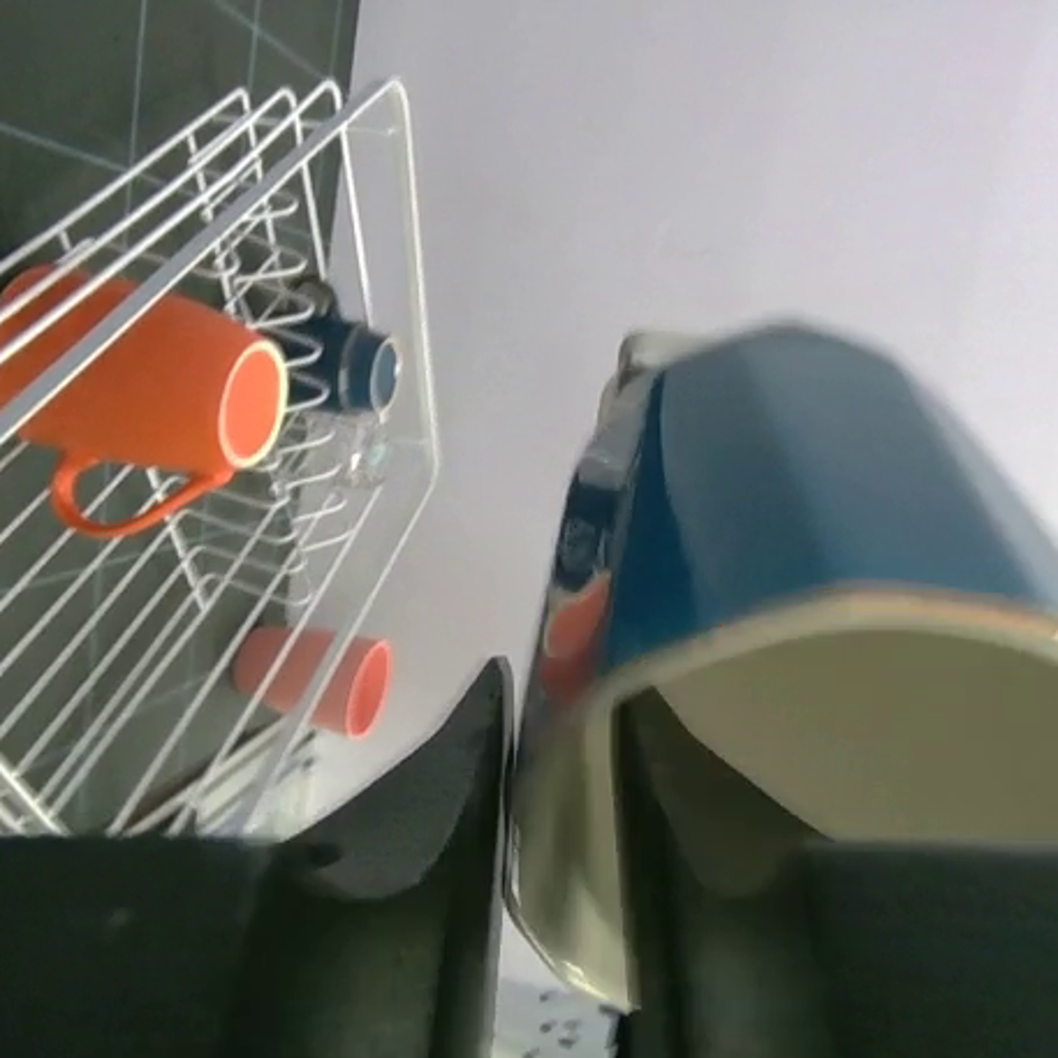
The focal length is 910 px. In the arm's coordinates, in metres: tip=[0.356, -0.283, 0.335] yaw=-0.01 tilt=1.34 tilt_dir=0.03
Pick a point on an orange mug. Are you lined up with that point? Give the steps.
Orange mug: pixel (188, 392)
Spot straight below the gripper: (558, 671)
Offset right in the picture ≈ 0.176 m (measured in the arm's xy plane; from this camera angle, the point appears left of the landing spot)
Offset up in the picture ≈ -0.109 m (measured in the arm's xy plane; from this camera angle, the point appears above the landing spot)
Picture right, in the arm's axes = (cos(yaw), sin(yaw)) = (cos(-0.01), sin(-0.01)) = (1.000, -0.010)
Picture up, in the arm's axes = (-sin(yaw), cos(yaw)) = (0.010, 1.000)
Move = offset right * picture right + offset up * picture up = 0.176 * (1.000, -0.010) + (-0.109) * (0.010, 1.000) = (0.175, -0.111) m
New position = tip + move = (0.356, -0.283) + (0.175, -0.111) = (0.531, -0.394) m
Length of the move = sqrt(0.175^2 + (-0.111)^2) = 0.207 m
Lined up (within 0.02 m)? 0.207 >= 0.02, so no
